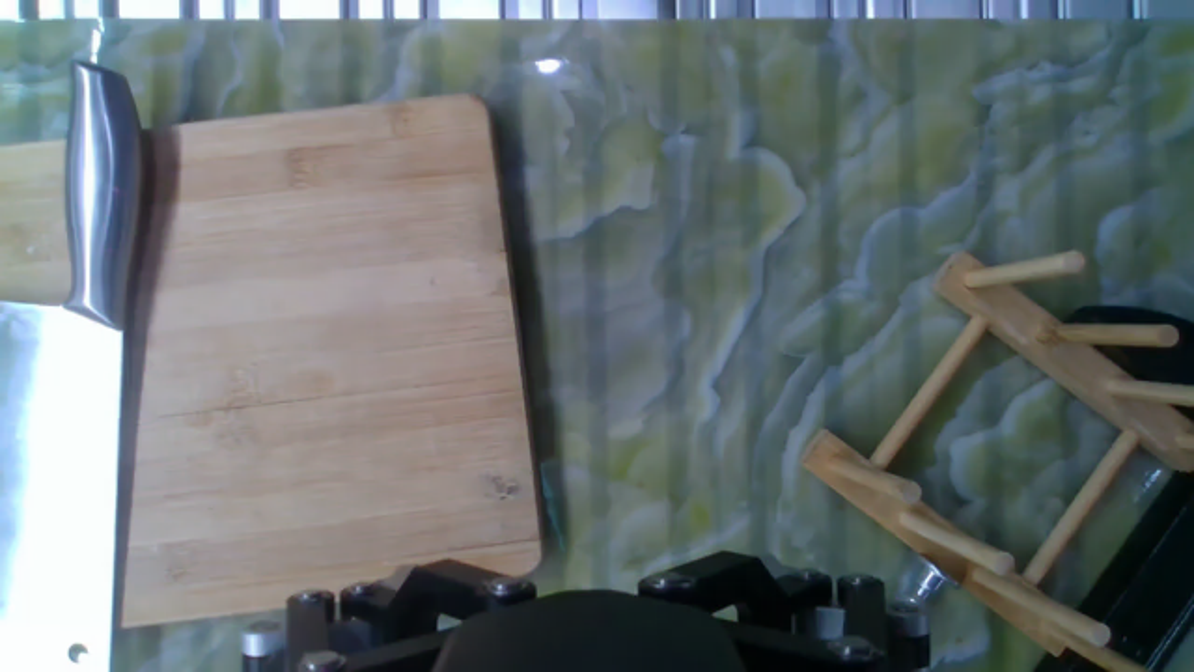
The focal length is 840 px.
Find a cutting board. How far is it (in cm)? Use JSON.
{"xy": [333, 445], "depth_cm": 40.8}
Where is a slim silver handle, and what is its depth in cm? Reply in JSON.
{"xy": [105, 124], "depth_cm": 38.6}
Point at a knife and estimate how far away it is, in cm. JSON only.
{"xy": [60, 338], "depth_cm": 40.1}
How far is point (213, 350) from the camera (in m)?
0.407
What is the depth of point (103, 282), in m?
0.391
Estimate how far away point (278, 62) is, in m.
0.425
